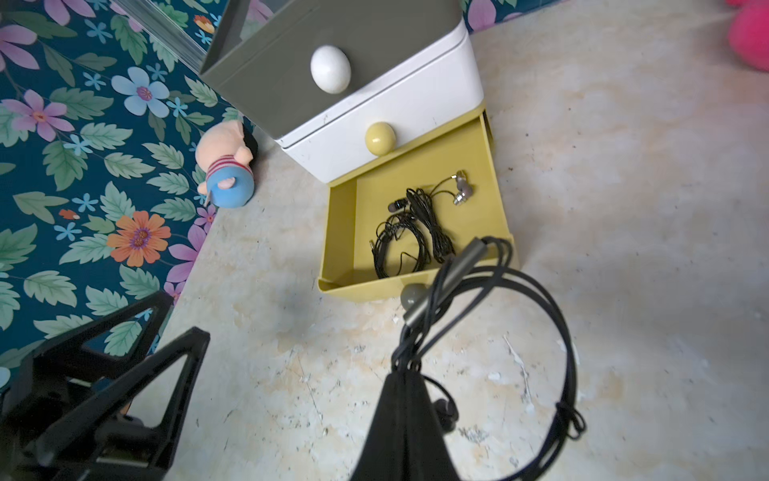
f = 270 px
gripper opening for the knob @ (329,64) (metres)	0.028
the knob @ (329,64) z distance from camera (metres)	0.188
